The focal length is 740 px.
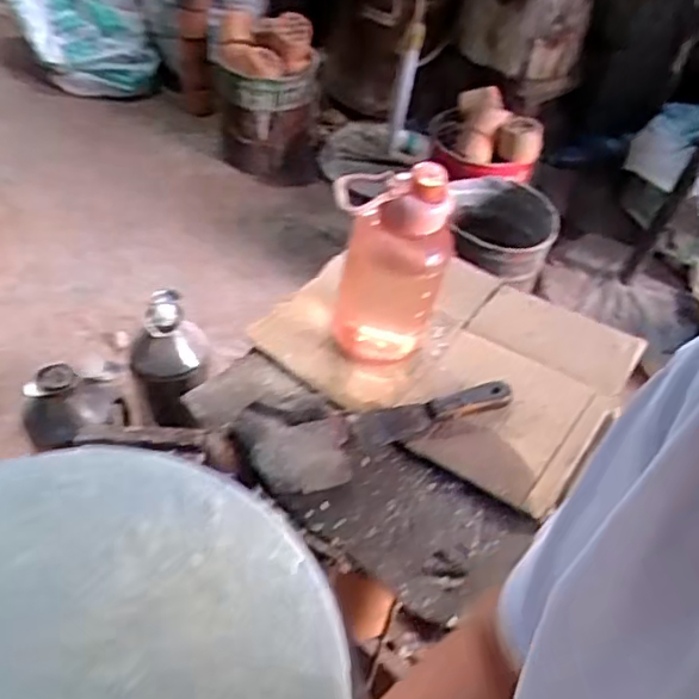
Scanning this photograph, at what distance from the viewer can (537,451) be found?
79.1cm

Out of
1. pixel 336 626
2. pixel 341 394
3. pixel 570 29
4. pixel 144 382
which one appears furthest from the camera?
pixel 570 29

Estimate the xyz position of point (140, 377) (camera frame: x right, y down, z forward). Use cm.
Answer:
(-39.0, 5.2, 138.0)

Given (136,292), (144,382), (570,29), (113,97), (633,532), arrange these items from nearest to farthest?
(633,532), (144,382), (136,292), (570,29), (113,97)

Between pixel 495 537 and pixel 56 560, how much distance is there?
40.4 centimetres

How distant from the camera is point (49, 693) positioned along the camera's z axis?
18.53 inches

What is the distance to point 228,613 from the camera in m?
0.529

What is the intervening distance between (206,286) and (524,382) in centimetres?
131.6

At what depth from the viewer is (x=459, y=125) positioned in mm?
1994

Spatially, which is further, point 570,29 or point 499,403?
point 570,29

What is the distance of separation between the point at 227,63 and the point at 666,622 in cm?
195.1

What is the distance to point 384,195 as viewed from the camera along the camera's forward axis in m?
0.732

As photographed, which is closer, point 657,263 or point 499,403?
point 499,403

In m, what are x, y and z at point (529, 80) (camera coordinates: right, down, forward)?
(0.538, -0.806, 2.222)

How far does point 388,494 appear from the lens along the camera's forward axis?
29.50 inches

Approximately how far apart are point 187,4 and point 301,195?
689 mm

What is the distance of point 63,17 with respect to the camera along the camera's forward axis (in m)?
2.405

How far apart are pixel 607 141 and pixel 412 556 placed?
86.54 inches

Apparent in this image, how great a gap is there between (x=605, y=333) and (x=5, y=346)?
4.771ft

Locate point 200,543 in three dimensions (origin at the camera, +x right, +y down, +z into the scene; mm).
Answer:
(-112, 146, 557)

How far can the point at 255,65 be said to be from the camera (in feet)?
6.612

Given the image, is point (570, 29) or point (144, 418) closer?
point (144, 418)

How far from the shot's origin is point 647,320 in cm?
205.7
